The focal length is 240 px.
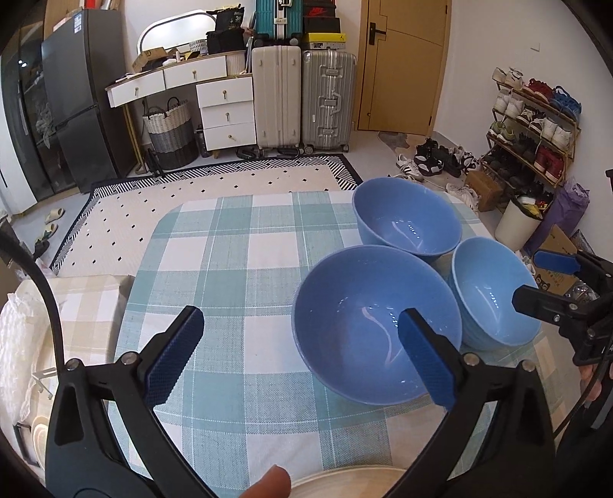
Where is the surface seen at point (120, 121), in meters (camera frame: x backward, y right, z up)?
(-1.607, -1.803, 1.182)

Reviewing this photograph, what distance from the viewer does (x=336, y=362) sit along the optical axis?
0.26m

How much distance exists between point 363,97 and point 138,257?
2735 mm

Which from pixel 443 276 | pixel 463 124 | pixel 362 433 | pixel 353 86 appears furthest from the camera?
pixel 463 124

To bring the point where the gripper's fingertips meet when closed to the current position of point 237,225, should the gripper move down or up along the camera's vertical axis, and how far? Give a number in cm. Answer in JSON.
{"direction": "up", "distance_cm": 6.2}

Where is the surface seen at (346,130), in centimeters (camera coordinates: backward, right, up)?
(-197.9, 44.2, 100.6)

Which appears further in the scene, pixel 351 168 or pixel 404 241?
pixel 351 168

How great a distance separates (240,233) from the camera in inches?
18.58

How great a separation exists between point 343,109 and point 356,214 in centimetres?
185.4

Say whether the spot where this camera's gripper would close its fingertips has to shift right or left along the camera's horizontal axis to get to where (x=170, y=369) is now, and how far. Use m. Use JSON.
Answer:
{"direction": "left", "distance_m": 0.053}

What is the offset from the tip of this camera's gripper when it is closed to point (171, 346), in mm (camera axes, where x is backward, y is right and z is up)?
(53, -52, -10)

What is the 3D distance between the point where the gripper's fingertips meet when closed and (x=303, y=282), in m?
0.14

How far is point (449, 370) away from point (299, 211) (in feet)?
1.57

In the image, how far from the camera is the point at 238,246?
0.45m

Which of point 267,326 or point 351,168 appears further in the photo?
point 351,168

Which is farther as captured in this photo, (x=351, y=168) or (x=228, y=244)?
(x=351, y=168)

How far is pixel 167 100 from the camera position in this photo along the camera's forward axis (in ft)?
5.67

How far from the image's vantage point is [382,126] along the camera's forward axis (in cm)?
264.2

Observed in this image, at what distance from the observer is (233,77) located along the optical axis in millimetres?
1480

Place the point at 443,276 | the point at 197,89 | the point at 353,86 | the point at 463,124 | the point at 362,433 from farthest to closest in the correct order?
the point at 463,124
the point at 353,86
the point at 197,89
the point at 443,276
the point at 362,433

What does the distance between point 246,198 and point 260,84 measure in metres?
1.52

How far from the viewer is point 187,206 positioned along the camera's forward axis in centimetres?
53.9

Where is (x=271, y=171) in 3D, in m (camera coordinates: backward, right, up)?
(-1.819, -0.227, 0.543)

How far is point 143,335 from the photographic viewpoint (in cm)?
29.9

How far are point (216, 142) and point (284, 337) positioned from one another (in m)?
1.98

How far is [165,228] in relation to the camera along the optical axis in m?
0.48

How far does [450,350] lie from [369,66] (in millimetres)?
2894
